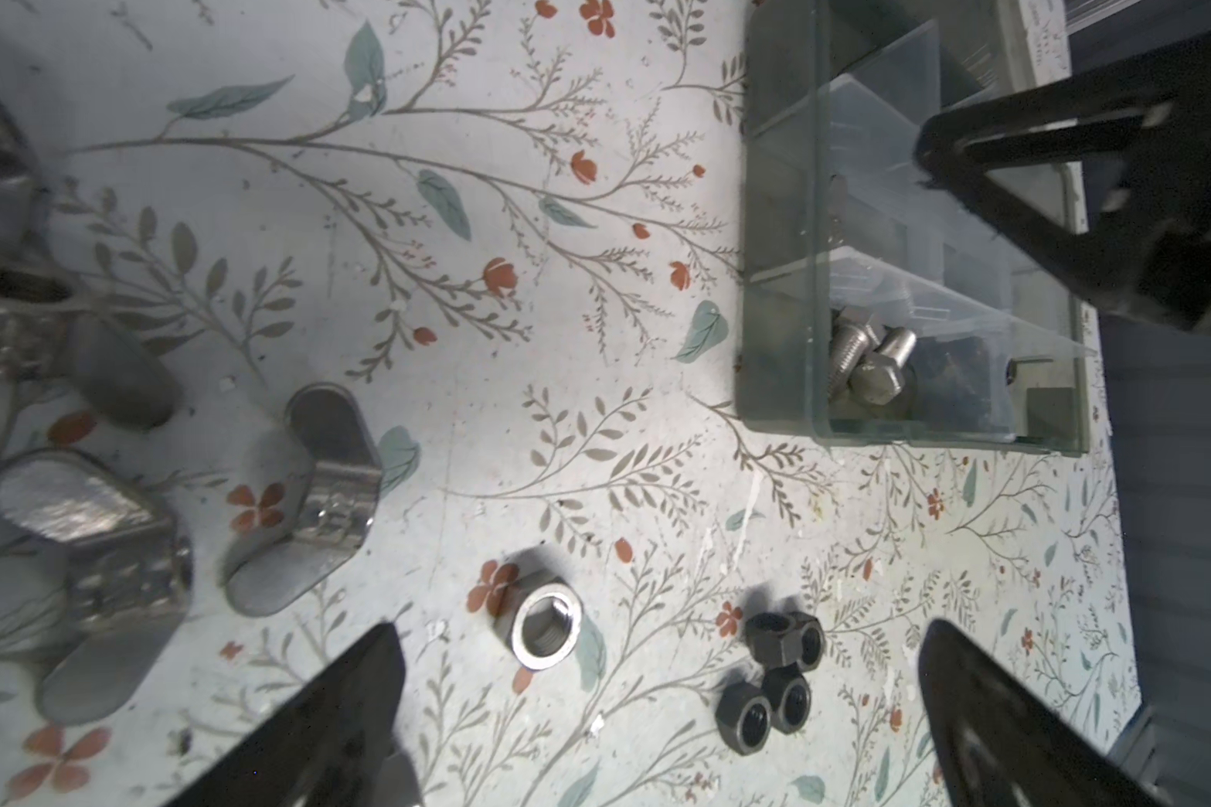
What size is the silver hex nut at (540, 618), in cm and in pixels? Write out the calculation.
True size ~ 2.7 cm
Edges: (514, 582), (567, 656)
Apparent size = sqrt((567 - 514)**2 + (656 - 582)**2) = 91 px
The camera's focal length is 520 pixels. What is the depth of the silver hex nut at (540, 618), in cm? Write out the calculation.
Depth = focal length * true size / apparent size = 520 * 2.7 / 91 = 15.4 cm
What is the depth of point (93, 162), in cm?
12.0
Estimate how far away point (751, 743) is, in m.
0.208
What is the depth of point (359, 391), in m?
0.148
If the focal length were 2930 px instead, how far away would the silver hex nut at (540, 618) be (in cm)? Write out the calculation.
Depth = focal length * true size / apparent size = 2930 * 2.7 / 91 = 86.9 cm
